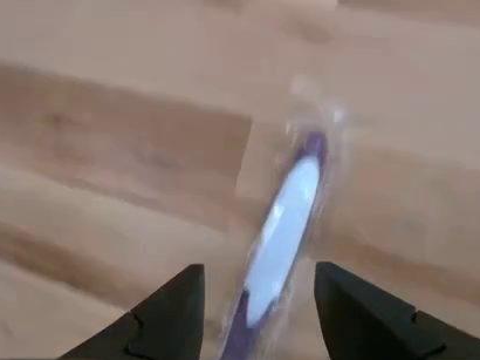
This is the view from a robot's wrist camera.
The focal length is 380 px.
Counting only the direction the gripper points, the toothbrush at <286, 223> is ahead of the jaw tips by 1 in.
